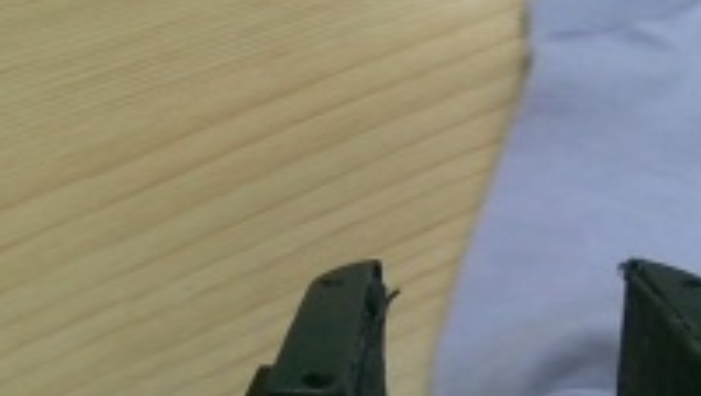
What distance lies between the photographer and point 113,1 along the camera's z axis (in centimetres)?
22.9

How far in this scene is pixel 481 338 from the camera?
15.3 cm

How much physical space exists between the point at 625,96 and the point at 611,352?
0.073 metres

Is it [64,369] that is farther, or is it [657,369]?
[64,369]

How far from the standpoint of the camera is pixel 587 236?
16.8cm

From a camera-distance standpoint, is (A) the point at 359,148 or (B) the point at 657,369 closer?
(B) the point at 657,369

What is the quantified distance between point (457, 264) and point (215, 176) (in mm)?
63

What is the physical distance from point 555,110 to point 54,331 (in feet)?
0.407

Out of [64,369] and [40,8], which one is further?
[40,8]

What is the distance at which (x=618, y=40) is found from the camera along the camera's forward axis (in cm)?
19.7

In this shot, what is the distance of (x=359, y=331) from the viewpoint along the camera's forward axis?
8.5 cm

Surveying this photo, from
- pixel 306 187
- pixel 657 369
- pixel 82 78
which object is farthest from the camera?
pixel 82 78

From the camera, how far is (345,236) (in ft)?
0.581

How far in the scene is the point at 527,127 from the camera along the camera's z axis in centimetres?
18.2

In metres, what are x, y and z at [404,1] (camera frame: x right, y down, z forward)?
(0.016, -0.055, 0.222)

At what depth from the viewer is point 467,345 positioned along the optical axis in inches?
6.03

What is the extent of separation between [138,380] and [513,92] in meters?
0.116

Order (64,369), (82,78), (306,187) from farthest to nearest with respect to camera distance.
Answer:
(82,78), (306,187), (64,369)

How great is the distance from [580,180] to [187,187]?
0.094 meters

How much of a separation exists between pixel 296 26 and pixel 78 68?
0.059 m

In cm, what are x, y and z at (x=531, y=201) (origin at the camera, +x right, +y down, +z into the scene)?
(4.2, 0.1, 17.4)

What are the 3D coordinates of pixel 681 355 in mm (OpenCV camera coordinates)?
(36, 17, 78)

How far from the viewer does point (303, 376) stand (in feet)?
0.246
